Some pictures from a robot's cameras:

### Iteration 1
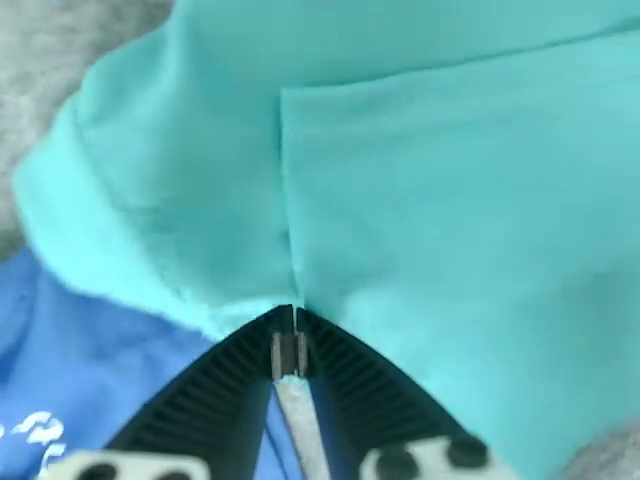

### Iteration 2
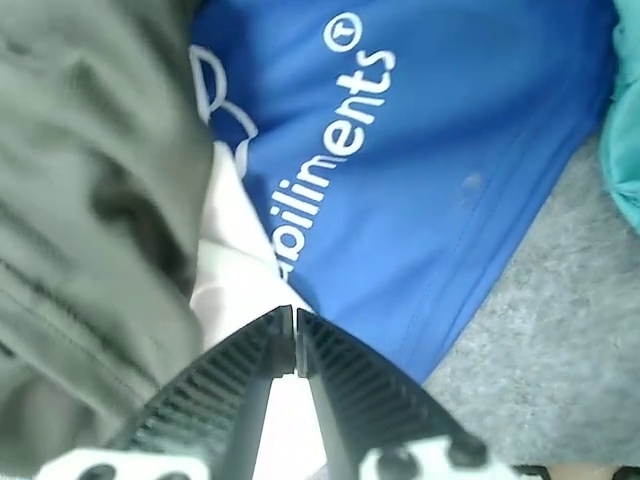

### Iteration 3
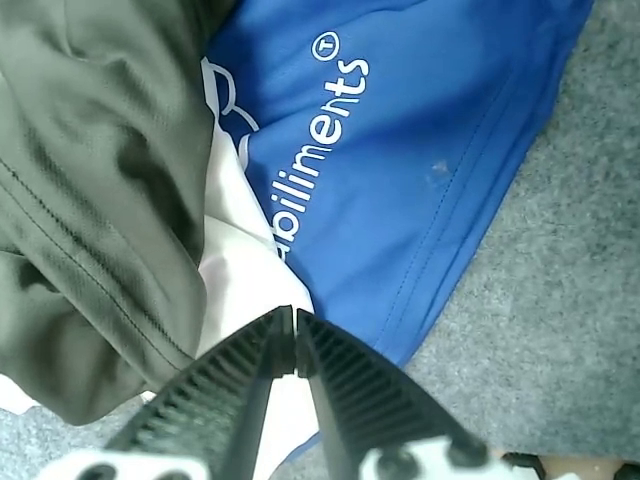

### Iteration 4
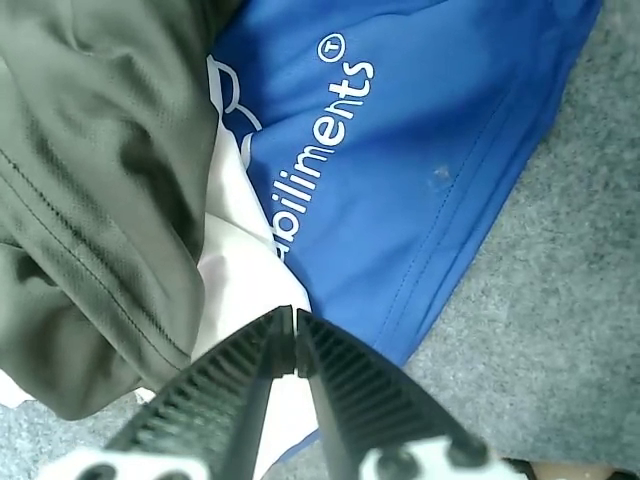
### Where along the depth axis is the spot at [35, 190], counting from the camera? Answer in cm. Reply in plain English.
The image puts the spot at [35, 190] at a depth of 17.3 centimetres.

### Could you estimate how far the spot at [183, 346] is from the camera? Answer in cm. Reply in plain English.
From the lens, the spot at [183, 346] is about 19.7 centimetres away.

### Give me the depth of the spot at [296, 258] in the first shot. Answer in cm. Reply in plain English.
The z-distance from the camera to the spot at [296, 258] in the first shot is 13.7 centimetres.

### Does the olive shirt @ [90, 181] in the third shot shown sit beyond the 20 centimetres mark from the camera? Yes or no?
No

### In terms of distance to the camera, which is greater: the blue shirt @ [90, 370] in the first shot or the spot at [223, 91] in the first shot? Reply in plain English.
Depth comparison of the blue shirt @ [90, 370] in the first shot and the spot at [223, 91] in the first shot: the farther is the blue shirt @ [90, 370] in the first shot.

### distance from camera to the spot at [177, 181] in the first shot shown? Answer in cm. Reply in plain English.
The spot at [177, 181] in the first shot shown has a depth from the camera of 12.2 centimetres.

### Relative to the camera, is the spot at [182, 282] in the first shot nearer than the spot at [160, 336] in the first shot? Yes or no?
Yes

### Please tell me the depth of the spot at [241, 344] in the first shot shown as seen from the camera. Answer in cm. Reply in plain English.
The z-distance from the camera to the spot at [241, 344] in the first shot shown is 11.1 centimetres.

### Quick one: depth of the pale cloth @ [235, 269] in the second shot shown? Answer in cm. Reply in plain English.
The camera's distance to the pale cloth @ [235, 269] in the second shot shown comes out to 17.6 centimetres.

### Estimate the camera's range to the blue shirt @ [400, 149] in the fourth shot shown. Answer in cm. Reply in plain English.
The camera sees the blue shirt @ [400, 149] in the fourth shot shown at a depth of 19.8 centimetres.

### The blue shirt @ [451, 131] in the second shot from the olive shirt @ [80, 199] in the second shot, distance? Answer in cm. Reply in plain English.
The actual distance between the blue shirt @ [451, 131] in the second shot and the olive shirt @ [80, 199] in the second shot is close to 12.2 centimetres.

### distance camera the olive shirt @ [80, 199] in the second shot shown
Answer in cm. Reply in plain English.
The camera's distance to the olive shirt @ [80, 199] in the second shot shown comes out to 11.9 centimetres.

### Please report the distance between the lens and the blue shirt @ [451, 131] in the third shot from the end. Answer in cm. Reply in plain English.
The z-distance from the camera to the blue shirt @ [451, 131] in the third shot from the end is 16.2 centimetres.

